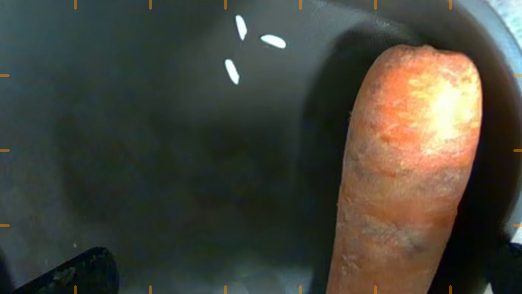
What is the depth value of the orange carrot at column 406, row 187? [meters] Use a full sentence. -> From the lens, the orange carrot at column 406, row 187 is about 0.087 m away.
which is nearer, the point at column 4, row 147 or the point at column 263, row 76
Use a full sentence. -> Depth-wise, of the point at column 4, row 147 and the point at column 263, row 76, the nearer is the point at column 263, row 76.
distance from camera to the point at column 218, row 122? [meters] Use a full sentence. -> The point at column 218, row 122 lies at roughly 0.121 m from the camera.
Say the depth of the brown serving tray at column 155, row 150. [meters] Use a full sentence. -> The brown serving tray at column 155, row 150 lies at roughly 0.131 m from the camera.
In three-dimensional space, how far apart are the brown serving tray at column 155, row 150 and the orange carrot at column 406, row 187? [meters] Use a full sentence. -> From the brown serving tray at column 155, row 150 to the orange carrot at column 406, row 187 it is 0.080 m.
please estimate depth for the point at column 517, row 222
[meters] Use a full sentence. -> The image puts the point at column 517, row 222 at a depth of 0.096 m.
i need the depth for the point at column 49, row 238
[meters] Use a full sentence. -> From the viewpoint of this photo, the point at column 49, row 238 is 0.157 m away.
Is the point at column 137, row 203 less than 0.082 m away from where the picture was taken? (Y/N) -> N
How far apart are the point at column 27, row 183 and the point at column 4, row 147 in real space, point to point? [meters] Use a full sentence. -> The real-world distance between the point at column 27, row 183 and the point at column 4, row 147 is approximately 0.015 m.
